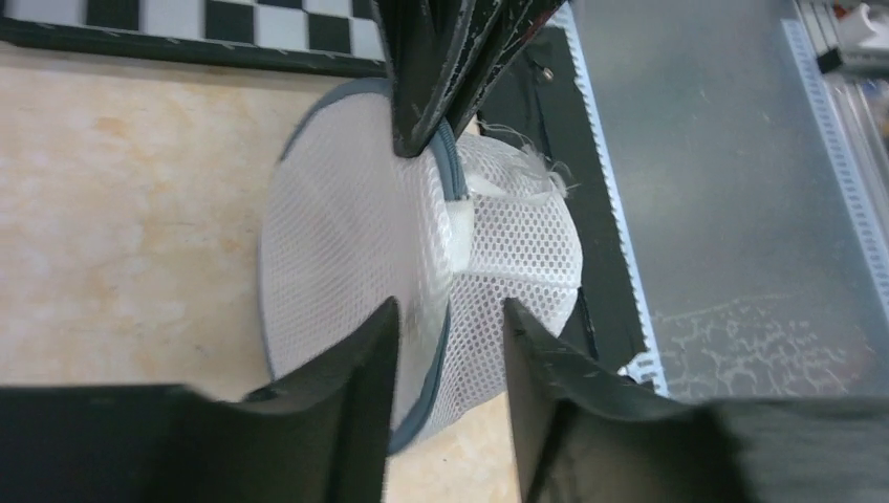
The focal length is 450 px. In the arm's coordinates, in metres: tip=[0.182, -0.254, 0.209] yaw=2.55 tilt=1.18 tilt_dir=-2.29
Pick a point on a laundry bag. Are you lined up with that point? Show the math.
Laundry bag: at (436, 230)
Spot straight below the gripper: (451, 310)
Gap right in the image ≈ -0.008 m
Gap up in the image ≈ 0.025 m
Image right, in the arm's axes = (cos(yaw), sin(yaw)) = (cos(2.55), sin(2.55)) = (-0.830, 0.558)
Image up, in the arm's axes = (-sin(yaw), cos(yaw)) = (-0.558, -0.830)
Move = gap right · image right + gap up · image up = -0.008 · (-0.830, 0.558) + 0.025 · (-0.558, -0.830) = (-0.007, -0.025) m
Target = tip + move = (0.182, -0.254) + (-0.007, -0.025) = (0.175, -0.279) m
Distance to move = √((-0.007)² + (-0.025)²) = 0.026 m
Lined up (within 0.02 m)? 0.026 ≥ 0.02, so no
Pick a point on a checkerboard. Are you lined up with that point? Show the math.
Checkerboard: at (298, 36)
Spot straight below the gripper: (451, 310)
Gap right in the image ≈ -0.076 m
Gap up in the image ≈ 0.235 m
Image right, in the arm's axes = (cos(yaw), sin(yaw)) = (cos(2.55), sin(2.55)) = (-0.830, 0.558)
Image up, in the arm's axes = (-sin(yaw), cos(yaw)) = (-0.558, -0.830)
Move = gap right · image right + gap up · image up = -0.076 · (-0.830, 0.558) + 0.235 · (-0.558, -0.830) = (-0.068, -0.237) m
Target = tip + move = (0.182, -0.254) + (-0.068, -0.237) = (0.114, -0.491) m
Distance to move = √((-0.068)² + (-0.237)²) = 0.247 m
Lined up (within 0.02 m)? 0.247 ≥ 0.02, so no
